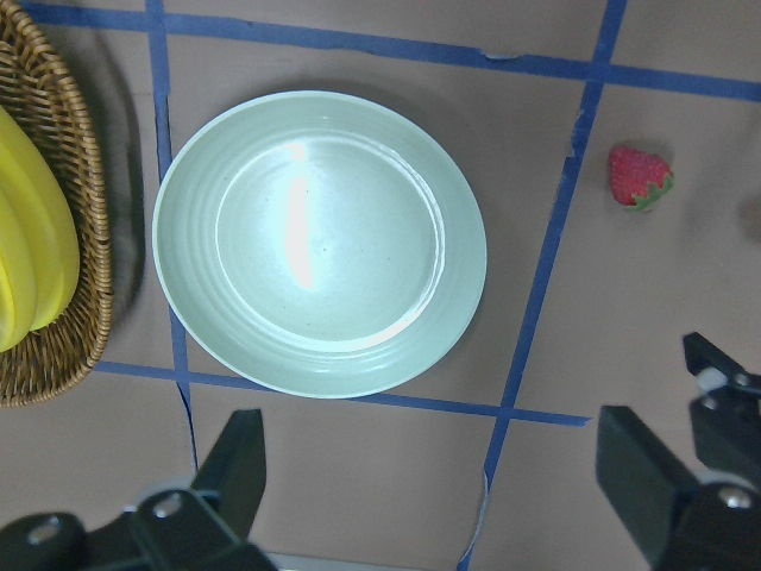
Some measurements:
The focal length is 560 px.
- Left/right offset of the plate at pixel (321, 240) with respect to the end effector? Round it.
- 6 cm to the left.
- To aim the TCP right at the plate at pixel (321, 240), is that up or down in the image?
- Up.
- After going 10 cm forward, am I still short of the plate at pixel (321, 240)? Answer yes or no.
- Yes.
